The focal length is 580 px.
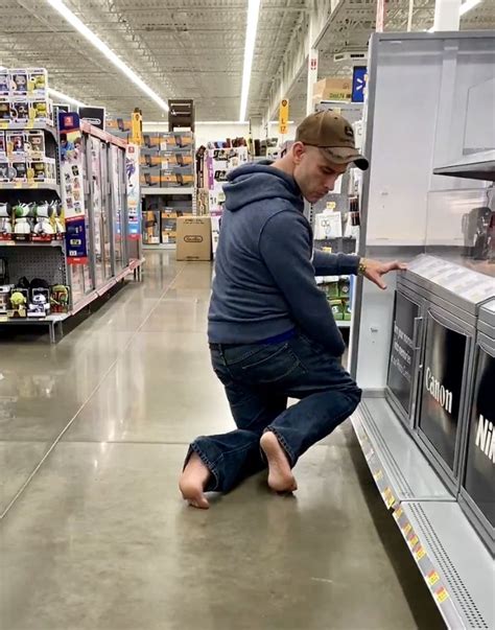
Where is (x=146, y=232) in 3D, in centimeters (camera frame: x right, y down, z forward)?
(-227, -186, 1307)

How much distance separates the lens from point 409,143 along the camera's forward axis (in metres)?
2.77

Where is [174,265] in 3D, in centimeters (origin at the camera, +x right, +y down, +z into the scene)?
(-129, -87, 1030)

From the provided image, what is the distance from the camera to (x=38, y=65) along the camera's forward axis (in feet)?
57.2

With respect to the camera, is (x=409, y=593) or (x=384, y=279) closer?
(x=409, y=593)

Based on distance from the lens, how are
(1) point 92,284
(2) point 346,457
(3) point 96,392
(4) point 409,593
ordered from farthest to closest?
(1) point 92,284, (3) point 96,392, (2) point 346,457, (4) point 409,593

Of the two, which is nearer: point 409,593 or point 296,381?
point 409,593

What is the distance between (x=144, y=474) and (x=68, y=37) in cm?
1424

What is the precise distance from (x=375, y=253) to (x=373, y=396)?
2.46 ft

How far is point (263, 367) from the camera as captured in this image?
239cm

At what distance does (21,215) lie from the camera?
192 inches

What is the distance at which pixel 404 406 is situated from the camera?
2.71m

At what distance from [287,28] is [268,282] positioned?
13.5m

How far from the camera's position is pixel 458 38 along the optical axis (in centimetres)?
263

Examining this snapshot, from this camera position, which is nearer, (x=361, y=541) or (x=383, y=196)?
(x=361, y=541)

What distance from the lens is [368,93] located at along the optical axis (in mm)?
2711

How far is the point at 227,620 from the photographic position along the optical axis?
1.78 meters

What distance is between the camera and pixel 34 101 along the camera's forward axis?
15.3ft

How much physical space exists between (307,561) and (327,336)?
851 millimetres

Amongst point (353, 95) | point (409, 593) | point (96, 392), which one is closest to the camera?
point (409, 593)

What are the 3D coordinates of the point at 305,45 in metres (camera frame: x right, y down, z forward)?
(1.29, -6.00, 12.94)

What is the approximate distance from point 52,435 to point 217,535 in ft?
4.26

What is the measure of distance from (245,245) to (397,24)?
12707 mm
